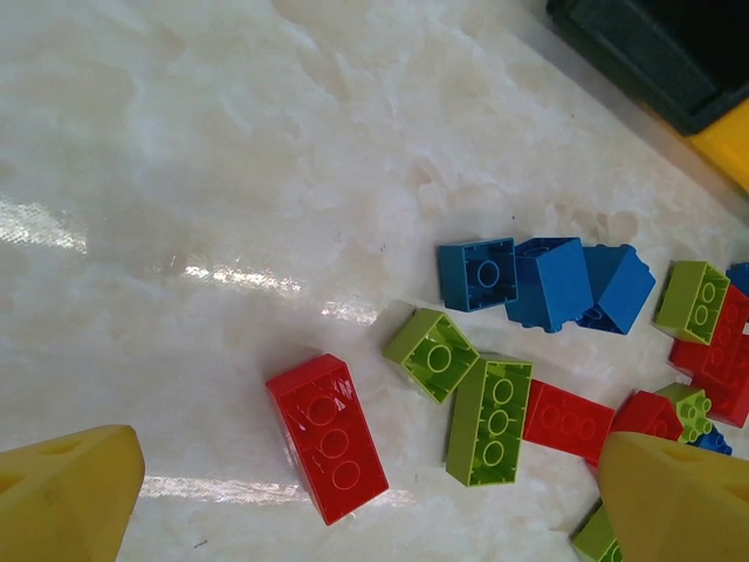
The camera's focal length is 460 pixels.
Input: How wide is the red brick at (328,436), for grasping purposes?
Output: 3.3 centimeters
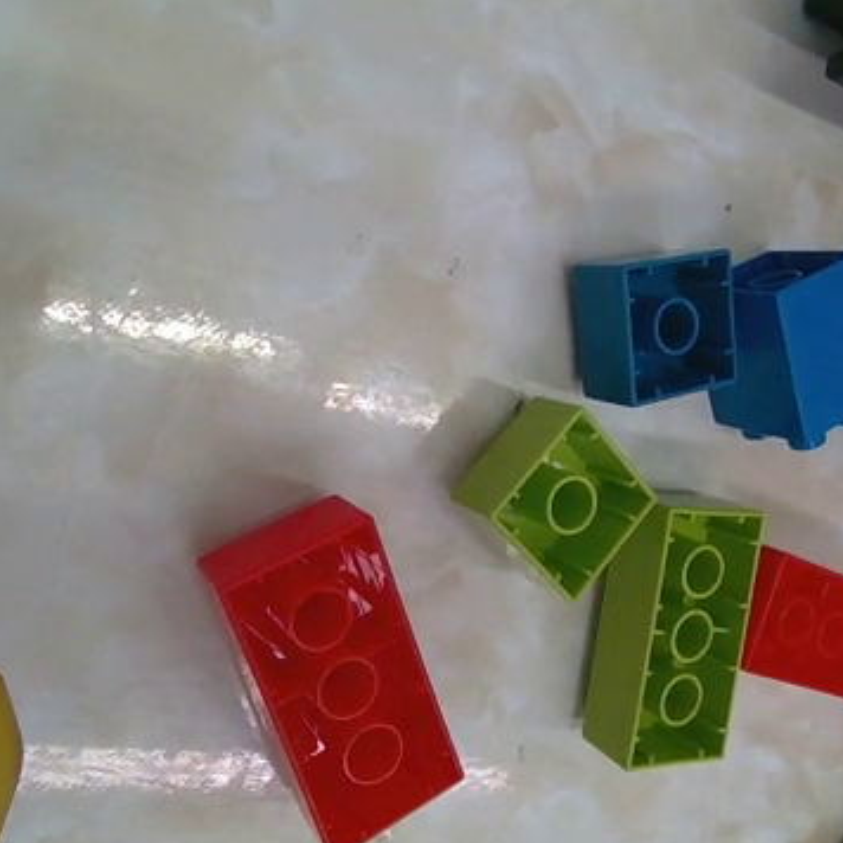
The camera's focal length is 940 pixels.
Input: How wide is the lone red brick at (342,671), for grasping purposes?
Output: 3.4 centimeters
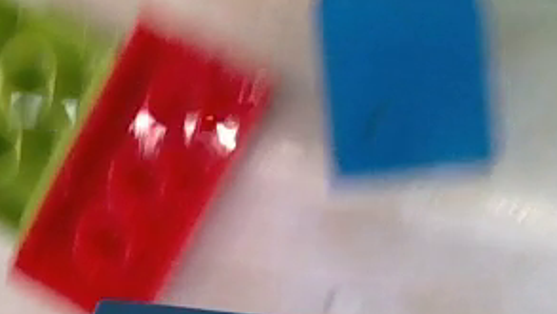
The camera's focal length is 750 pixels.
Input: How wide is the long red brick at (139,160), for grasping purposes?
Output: 3.2 centimeters
